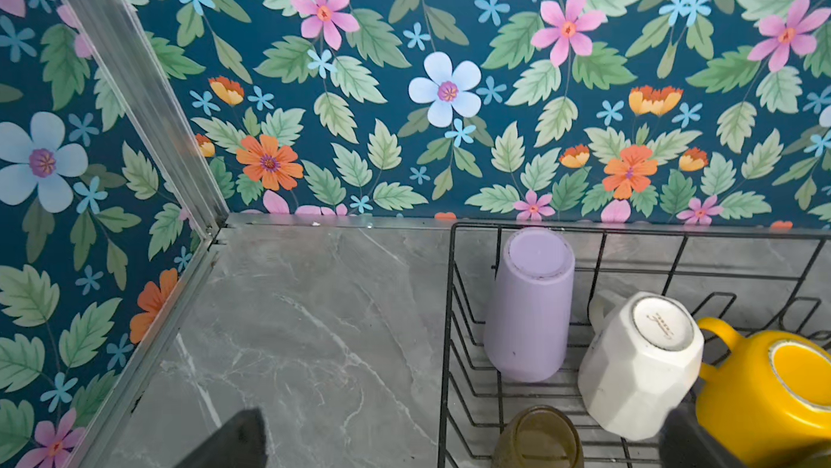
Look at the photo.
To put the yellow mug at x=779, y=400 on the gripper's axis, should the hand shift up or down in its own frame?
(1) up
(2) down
2
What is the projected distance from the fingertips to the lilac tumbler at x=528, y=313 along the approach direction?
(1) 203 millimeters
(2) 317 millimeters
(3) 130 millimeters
1
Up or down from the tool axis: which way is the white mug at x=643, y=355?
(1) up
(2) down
2
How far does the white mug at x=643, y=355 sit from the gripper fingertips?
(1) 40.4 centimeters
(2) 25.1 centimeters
2
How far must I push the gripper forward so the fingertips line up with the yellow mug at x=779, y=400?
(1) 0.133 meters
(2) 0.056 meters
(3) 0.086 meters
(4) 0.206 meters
1
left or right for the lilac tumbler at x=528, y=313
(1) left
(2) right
2
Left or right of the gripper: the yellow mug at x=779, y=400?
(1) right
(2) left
1
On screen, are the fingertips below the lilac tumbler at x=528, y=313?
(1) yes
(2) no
1
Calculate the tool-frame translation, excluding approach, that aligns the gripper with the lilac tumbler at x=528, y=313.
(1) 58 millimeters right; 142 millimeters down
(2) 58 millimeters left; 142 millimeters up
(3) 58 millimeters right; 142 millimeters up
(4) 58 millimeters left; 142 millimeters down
1
